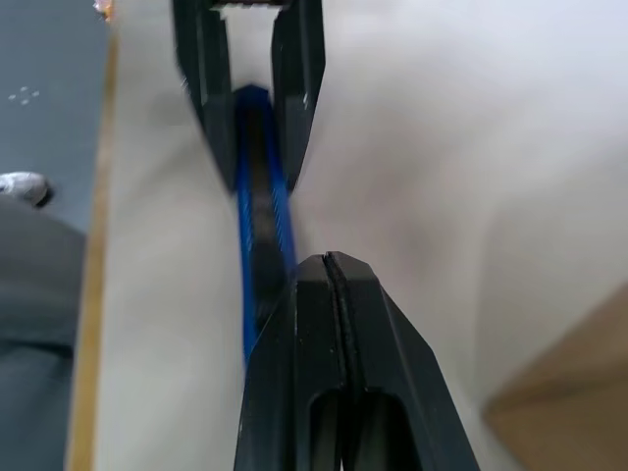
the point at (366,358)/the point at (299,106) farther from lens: point at (299,106)
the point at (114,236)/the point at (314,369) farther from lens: point at (114,236)
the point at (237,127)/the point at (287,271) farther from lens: point at (237,127)
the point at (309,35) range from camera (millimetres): 124
